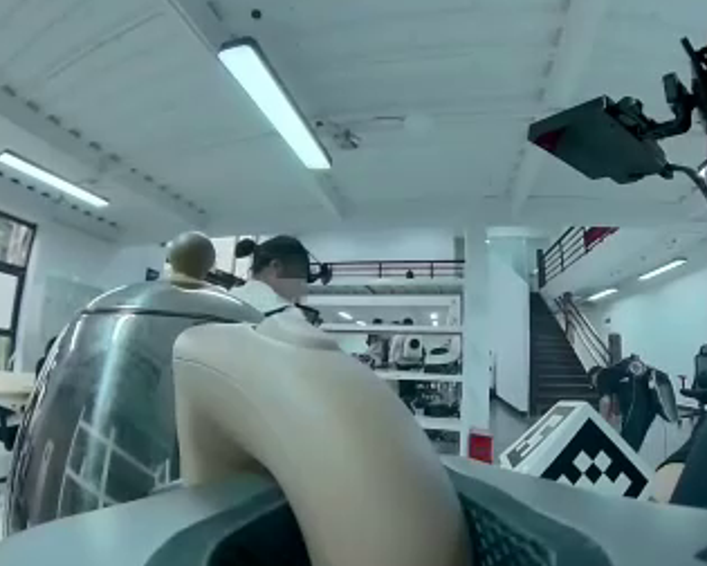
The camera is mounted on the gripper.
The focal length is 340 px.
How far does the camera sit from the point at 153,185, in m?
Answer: 3.645
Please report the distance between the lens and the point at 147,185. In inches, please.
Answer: 139.5
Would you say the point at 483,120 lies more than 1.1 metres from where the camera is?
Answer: yes
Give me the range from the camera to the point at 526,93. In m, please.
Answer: 2.036
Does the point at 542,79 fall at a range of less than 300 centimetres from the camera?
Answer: yes
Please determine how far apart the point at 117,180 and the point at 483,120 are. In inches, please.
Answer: 140.2
